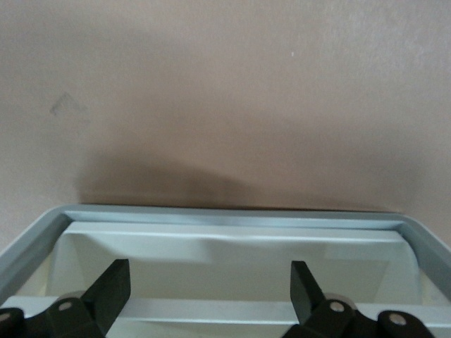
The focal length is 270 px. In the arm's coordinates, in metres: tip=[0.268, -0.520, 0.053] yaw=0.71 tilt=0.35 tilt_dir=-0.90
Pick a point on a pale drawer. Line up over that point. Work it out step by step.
Pale drawer: pixel (232, 246)
Where the gripper would land: (210, 275)
Offset right in the image ≈ 0.014 m
Offset up in the image ≈ -0.010 m, after correcting for the viewing angle (in raw pixels, the point is above the landing spot)
Image right, in the arm's axes = (cos(yaw), sin(yaw)) = (cos(0.71), sin(0.71)) = (0.758, 0.652)
Image up, in the arm's axes = (-sin(yaw), cos(yaw)) = (-0.652, 0.758)
Move = offset right · image right + offset up · image up = 0.014 · (0.758, 0.652) + (-0.010) · (-0.652, 0.758) = (0.017, 0.002) m
Target = tip + move = (0.268, -0.520) + (0.017, 0.002) = (0.285, -0.518) m
Length of the move = √(0.017² + 0.002²) = 0.017 m
Lined up before moving (within 0.02 m)? 0.017 < 0.02, so yes
